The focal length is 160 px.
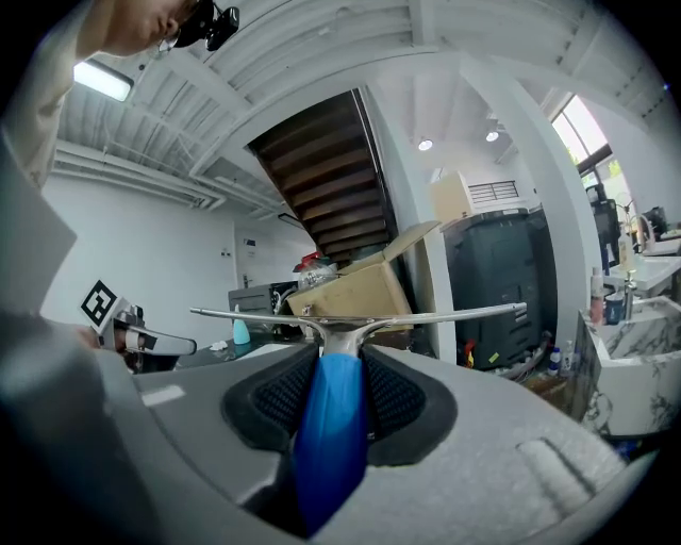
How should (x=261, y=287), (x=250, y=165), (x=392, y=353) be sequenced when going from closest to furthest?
(x=392, y=353) < (x=261, y=287) < (x=250, y=165)

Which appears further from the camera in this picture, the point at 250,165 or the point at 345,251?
the point at 345,251

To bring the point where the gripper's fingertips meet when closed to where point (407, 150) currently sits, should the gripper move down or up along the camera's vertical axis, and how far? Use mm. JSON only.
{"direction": "up", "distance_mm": 769}

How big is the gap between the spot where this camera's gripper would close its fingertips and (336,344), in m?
0.01

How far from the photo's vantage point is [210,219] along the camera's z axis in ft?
6.88

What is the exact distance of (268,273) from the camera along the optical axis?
3.12 metres

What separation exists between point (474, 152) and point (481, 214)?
2.92 m

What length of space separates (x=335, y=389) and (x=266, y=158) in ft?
7.19

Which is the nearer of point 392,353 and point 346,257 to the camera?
point 392,353

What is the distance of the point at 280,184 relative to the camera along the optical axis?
1854 mm

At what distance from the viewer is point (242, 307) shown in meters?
1.10

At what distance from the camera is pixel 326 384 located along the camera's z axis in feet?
0.26

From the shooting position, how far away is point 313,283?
0.92 metres

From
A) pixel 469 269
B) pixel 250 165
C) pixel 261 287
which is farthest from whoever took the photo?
pixel 250 165

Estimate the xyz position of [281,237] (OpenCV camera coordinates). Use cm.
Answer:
(-139.0, -72.9, 358.9)

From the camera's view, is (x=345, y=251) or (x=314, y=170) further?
(x=345, y=251)

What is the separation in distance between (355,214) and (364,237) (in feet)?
1.60

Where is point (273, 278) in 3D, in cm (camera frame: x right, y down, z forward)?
(-140.7, 19.4, 322.7)

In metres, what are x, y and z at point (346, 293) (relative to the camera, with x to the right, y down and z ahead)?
(0.022, 0.102, 0.672)

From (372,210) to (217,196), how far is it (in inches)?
87.74

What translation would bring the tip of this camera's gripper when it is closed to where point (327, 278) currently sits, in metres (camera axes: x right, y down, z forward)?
(-0.075, 0.002, 0.840)

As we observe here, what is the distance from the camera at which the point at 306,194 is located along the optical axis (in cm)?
200.3

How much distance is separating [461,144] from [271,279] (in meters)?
4.52

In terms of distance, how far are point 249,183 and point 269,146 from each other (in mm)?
964

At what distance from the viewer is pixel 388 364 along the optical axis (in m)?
0.07

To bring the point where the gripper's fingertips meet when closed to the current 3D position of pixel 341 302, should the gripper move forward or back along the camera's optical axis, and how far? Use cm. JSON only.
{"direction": "forward", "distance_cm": 58.2}

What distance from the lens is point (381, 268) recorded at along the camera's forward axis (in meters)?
0.60
